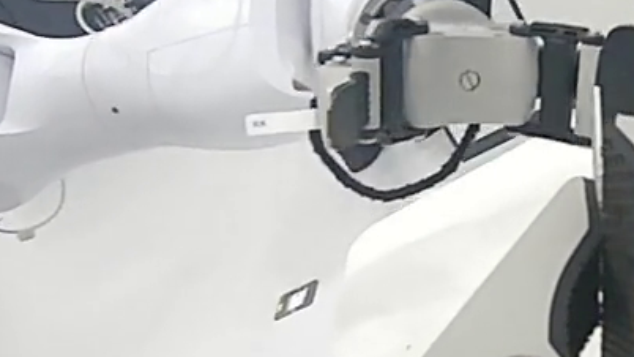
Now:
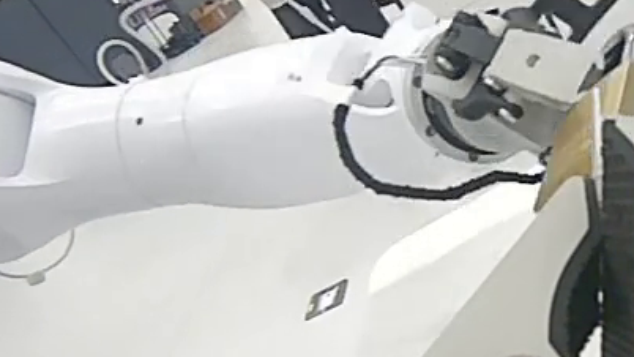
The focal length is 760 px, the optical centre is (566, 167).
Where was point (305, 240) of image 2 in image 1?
[274, 240]
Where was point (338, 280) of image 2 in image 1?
[308, 280]
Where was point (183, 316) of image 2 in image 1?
[151, 317]
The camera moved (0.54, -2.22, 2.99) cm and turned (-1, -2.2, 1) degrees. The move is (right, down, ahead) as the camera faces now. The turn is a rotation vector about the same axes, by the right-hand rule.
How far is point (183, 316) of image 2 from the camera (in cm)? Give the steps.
In image 1: (151, 317)
Lens distortion: too large to triangulate
Depth: about 270.0 cm
